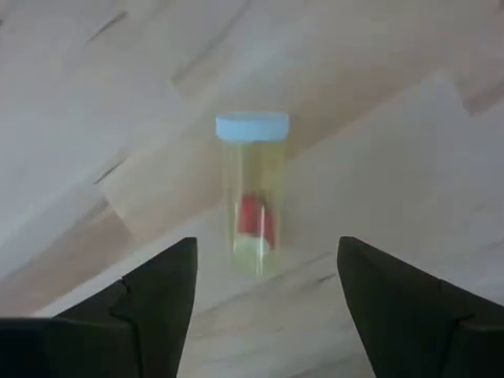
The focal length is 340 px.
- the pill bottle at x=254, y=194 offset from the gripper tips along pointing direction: 4.0 centimetres
